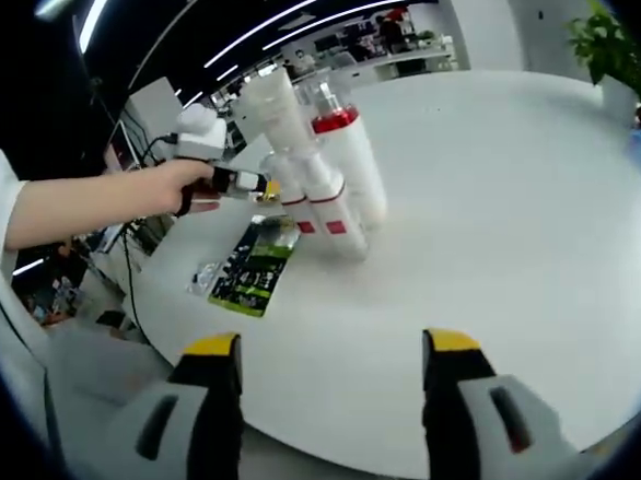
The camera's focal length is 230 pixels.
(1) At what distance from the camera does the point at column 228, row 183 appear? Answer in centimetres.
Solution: roughly 29 centimetres
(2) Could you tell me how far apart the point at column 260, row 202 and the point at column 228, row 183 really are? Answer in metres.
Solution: roughly 0.12 metres
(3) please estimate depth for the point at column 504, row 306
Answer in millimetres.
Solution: roughly 128 millimetres
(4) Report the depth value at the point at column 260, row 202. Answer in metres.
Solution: roughly 0.40 metres
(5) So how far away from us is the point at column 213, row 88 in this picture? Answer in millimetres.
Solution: roughly 4035 millimetres
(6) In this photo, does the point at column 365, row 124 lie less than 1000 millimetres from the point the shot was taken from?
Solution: yes
